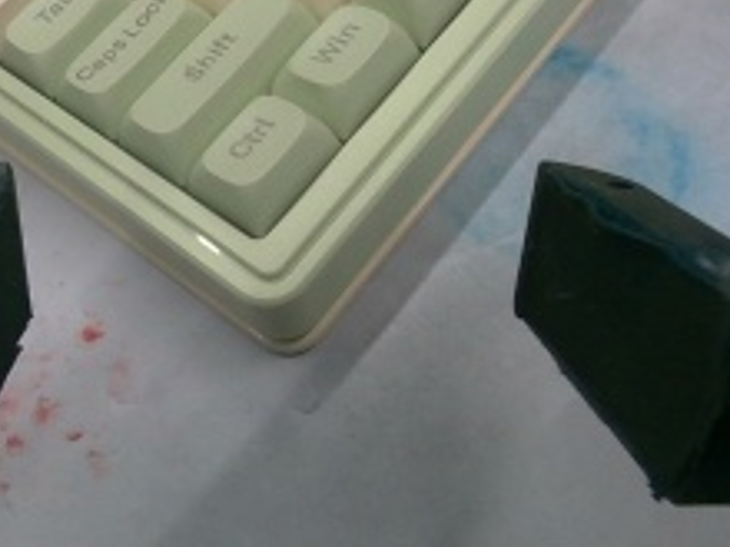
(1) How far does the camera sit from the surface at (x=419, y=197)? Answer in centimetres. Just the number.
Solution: 13.7
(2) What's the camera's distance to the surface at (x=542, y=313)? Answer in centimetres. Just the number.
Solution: 10.7
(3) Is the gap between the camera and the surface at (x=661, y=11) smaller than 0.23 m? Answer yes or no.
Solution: Yes
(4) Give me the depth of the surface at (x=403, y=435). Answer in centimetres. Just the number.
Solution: 12.6
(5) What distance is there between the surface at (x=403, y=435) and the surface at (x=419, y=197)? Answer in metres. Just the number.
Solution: 0.043
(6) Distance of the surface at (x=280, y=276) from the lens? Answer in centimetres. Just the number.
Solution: 11.9
